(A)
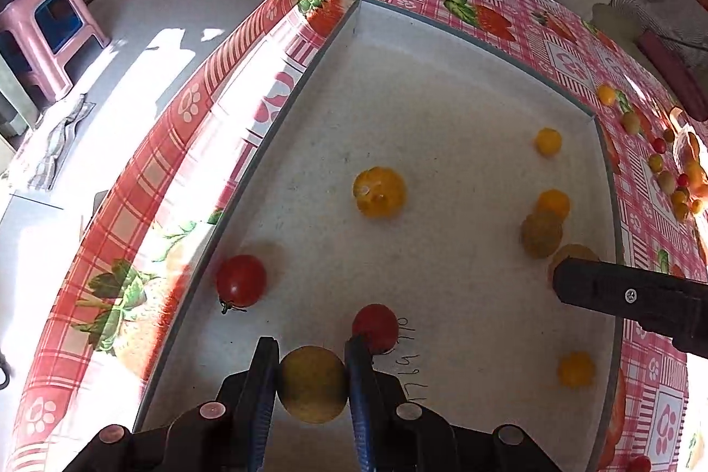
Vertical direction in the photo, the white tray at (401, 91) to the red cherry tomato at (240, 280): down.
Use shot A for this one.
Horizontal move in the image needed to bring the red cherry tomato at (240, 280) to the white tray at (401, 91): right.
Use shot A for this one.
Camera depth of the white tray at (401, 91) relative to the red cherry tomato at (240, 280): farther.
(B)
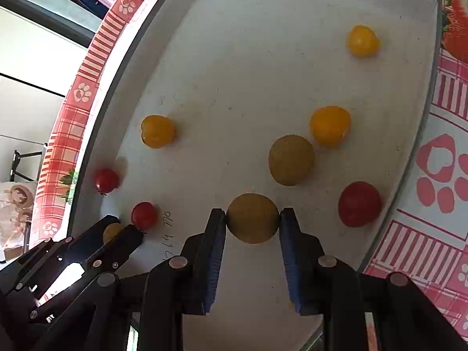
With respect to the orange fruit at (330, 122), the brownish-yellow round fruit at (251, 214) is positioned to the left in the frame.
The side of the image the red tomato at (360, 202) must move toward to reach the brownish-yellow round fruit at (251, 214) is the left.
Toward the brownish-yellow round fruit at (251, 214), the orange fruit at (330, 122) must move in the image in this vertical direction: down.
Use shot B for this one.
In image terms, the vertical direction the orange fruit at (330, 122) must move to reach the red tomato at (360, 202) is down.
